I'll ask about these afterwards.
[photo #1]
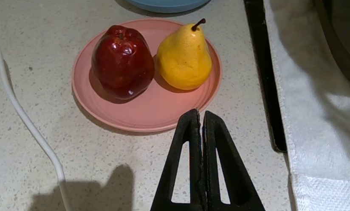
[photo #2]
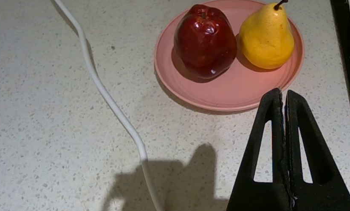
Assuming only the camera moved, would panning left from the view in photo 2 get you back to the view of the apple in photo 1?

no

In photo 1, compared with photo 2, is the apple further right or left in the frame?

left

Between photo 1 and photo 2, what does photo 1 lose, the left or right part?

left

